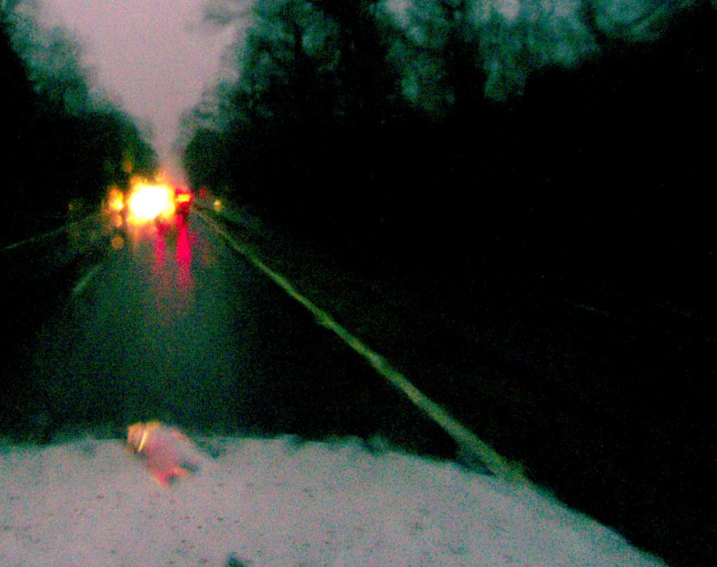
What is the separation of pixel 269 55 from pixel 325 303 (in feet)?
122

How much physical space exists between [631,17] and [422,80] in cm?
832

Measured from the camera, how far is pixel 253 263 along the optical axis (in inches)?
570

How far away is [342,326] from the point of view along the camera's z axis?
770 cm

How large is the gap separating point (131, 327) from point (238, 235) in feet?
50.9

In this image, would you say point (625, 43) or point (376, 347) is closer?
point (376, 347)

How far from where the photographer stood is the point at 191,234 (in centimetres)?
2917

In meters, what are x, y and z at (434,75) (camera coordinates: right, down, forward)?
(2.91, -7.78, 26.10)

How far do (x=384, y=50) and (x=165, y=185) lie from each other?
1090 cm

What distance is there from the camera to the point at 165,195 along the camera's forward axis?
28650 millimetres

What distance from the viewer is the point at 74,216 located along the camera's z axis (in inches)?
1364

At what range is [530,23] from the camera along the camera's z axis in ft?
59.1

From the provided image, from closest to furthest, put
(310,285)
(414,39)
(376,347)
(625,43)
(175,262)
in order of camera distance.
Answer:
(376,347)
(310,285)
(625,43)
(414,39)
(175,262)

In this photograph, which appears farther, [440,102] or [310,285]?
[440,102]

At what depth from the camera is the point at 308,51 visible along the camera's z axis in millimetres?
42213

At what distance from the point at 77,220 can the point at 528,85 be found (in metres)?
26.1

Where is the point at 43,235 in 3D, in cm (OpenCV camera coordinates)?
(-1139, -153, 2252)

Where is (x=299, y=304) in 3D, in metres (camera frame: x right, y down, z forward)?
(-0.78, 0.30, 9.13)

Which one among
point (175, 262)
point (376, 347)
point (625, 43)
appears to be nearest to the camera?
point (376, 347)

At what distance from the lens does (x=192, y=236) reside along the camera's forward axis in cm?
2910

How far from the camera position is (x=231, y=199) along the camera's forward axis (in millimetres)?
36833

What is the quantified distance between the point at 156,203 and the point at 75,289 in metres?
19.9

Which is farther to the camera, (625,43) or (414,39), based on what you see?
(414,39)
